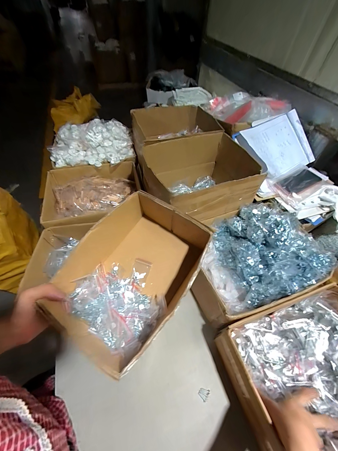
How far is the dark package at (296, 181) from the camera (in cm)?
62.6
